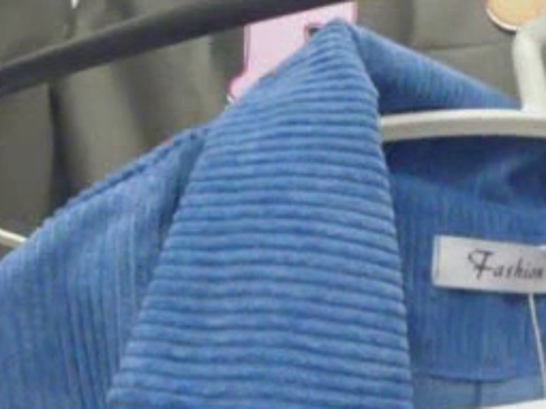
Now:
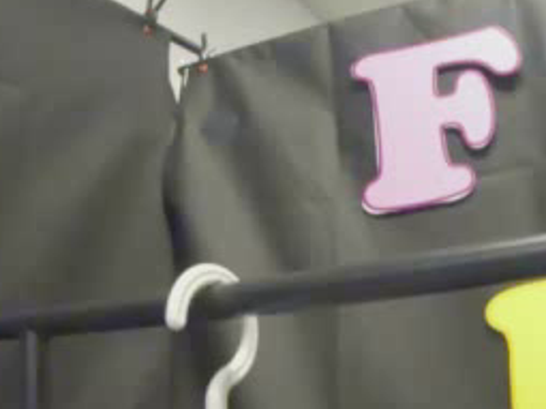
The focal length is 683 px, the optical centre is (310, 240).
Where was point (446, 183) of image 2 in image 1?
hidden
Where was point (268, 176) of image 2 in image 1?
[147, 73]
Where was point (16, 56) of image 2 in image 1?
out of view
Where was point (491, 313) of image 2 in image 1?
hidden
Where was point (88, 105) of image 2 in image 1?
out of view
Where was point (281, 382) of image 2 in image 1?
hidden
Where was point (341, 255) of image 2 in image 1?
hidden
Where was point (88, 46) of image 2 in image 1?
out of view
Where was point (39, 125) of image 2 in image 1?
out of view
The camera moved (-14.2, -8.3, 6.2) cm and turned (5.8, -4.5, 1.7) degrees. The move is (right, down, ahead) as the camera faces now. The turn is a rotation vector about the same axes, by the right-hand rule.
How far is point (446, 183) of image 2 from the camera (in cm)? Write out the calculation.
Match in image 1: hidden, so can't triangulate
Depth ~ 101.0 cm
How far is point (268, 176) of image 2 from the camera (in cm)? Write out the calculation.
Match in image 1: (147, 73)
Lens distortion: too large to triangulate
Depth ~ 115.6 cm
